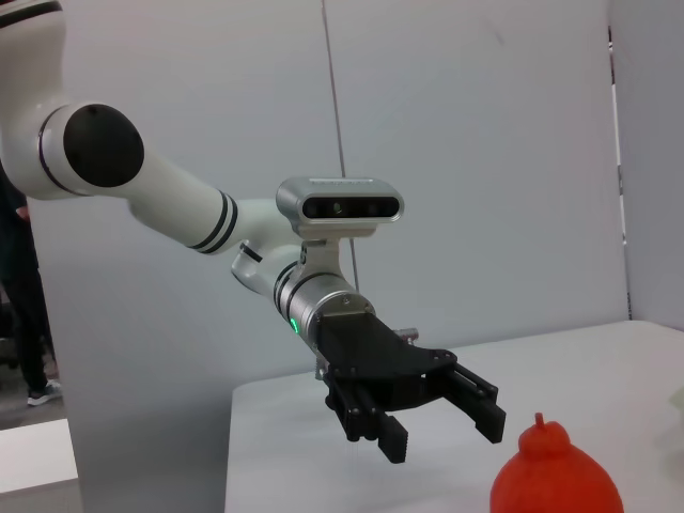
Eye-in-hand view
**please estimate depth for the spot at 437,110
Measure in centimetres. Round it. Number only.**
88

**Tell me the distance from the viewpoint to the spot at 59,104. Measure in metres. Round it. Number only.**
0.49

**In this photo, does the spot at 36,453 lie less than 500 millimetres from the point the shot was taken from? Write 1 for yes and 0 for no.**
0

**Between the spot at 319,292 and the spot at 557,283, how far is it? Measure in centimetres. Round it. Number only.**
54

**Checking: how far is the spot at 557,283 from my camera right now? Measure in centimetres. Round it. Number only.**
95

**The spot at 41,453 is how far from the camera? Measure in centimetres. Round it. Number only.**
102

